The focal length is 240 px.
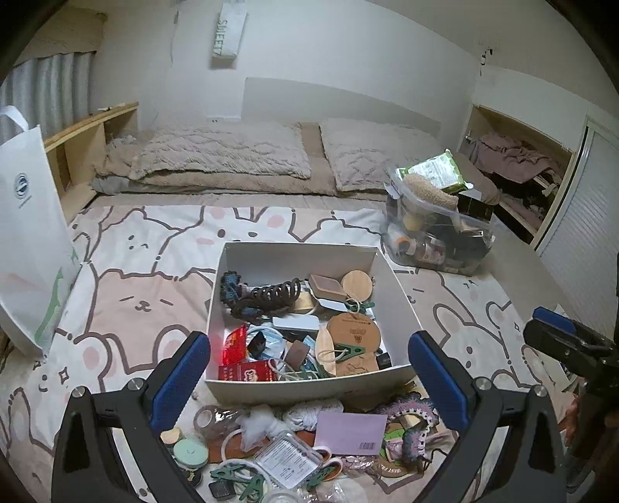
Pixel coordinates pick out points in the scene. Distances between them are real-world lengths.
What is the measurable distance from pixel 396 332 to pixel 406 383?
95mm

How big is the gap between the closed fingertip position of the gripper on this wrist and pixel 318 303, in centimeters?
32.4

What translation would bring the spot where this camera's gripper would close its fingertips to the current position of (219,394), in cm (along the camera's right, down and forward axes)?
(-11.2, 12.9, 12.6)

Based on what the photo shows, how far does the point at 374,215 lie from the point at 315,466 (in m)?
0.74

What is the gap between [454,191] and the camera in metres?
0.51

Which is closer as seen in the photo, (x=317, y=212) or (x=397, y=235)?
(x=397, y=235)

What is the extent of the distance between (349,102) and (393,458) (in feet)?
4.54

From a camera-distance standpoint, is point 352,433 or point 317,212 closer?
point 352,433

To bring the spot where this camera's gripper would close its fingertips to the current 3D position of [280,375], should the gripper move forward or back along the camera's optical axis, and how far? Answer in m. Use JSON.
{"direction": "forward", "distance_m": 0.194}

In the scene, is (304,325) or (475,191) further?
(475,191)

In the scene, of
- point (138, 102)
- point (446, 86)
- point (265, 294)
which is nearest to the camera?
point (265, 294)

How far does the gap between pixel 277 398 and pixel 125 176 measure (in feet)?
2.83

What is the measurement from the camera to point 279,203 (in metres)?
0.79

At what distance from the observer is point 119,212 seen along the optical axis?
571 mm

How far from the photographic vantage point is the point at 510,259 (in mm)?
761

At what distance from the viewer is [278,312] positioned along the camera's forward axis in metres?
0.42

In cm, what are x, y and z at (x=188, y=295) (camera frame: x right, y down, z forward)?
(-24.6, 6.2, 44.8)

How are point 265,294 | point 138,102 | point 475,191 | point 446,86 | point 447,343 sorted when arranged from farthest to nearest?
point 446,86 → point 138,102 → point 475,191 → point 447,343 → point 265,294

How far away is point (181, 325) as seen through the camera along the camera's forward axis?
15.60 inches

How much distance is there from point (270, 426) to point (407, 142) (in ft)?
3.95

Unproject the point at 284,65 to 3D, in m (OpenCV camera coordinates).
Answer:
(-0.109, -0.958, 0.834)

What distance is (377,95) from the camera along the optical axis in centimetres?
100.4

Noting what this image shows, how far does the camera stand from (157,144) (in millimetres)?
643

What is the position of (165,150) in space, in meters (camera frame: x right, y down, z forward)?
(-0.492, -0.399, 0.646)

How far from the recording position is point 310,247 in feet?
1.49

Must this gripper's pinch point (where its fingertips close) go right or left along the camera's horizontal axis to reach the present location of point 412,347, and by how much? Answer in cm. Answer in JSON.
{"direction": "right", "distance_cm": 5.3}

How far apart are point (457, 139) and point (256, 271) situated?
1632 mm
